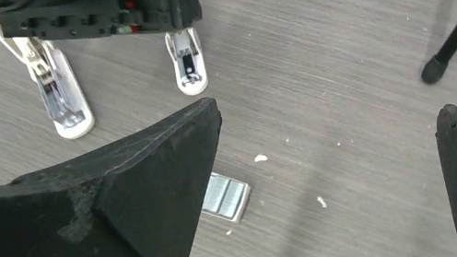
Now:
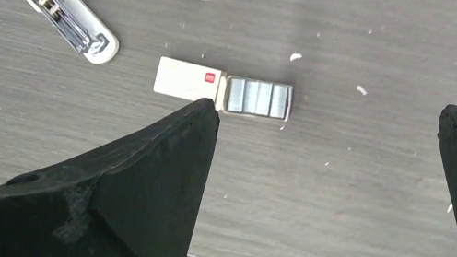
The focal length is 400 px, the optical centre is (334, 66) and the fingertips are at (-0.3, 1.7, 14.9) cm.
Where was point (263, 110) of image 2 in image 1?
[212, 206]
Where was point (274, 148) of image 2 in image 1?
[214, 256]
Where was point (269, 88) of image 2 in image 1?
[224, 183]
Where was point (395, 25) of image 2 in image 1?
[365, 140]
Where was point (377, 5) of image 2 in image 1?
[349, 119]
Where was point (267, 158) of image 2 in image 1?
out of view
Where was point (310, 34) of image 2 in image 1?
[279, 138]
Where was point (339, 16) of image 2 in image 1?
[311, 125]
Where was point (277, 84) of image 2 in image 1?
[234, 180]
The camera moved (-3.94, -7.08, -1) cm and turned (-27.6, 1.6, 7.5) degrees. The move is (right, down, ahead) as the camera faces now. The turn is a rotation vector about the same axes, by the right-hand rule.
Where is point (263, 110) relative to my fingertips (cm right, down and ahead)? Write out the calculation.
Match in image 1: (212, 206)
Lens distortion: small
Corrected for the turn = (212, 206) rotated by (27.6, -1.6, -7.5) degrees = (213, 23)
Disparity in y = 23 - 110 = -87 px
Pixels from centre = 23 - 66 = -43 px
Depth = (focal length * move down - pixels from centre * move ahead) / disparity = (400 * (-7.08) - (-43) * (-1)) / (-87) = (-2832 - 43) / (-87) = -2875 / (-87) = 33.0 cm
Right of the camera = (x - centre x) * depth / focal length = (263 - 334) * 33.0 / 400 = -5.9 cm
Down from the camera = (y - centre y) * depth / focal length = (110 - 66) * 33.0 / 400 = 3.6 cm
Offset = (right, down, depth) - fingertips = (-5.9, 3.6, 33.0) - (-0.3, 1.7, 14.9) = (-5.6, 1.9, 18.1) cm
Between the fingers? no
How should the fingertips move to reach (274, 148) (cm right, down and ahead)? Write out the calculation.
Match in image 1: (214, 256)
Lens distortion: small
Corrected for the turn = (214, 256) rotated by (27.6, -1.6, -7.5) degrees = (226, 65)
Disparity in y = 65 - 148 = -83 px
Pixels from centre = 65 - 66 = -1 px
Depth = (focal length * move down - pixels from centre * move ahead) / disparity = (400 * (-7.08) - (-1) * (-1)) / (-83) = (-2832 - 1) / (-83) = -2833 / (-83) = 34.1 cm
Right of the camera = (x - centre x) * depth / focal length = (274 - 334) * 34.1 / 400 = -5.1 cm
Down from the camera = (y - centre y) * depth / focal length = (148 - 66) * 34.1 / 400 = 7.0 cm
Offset = (right, down, depth) - fingertips = (-5.1, 7.0, 34.1) - (-0.3, 1.7, 14.9) = (-4.8, 5.3, 19.2) cm
Between the fingers? no
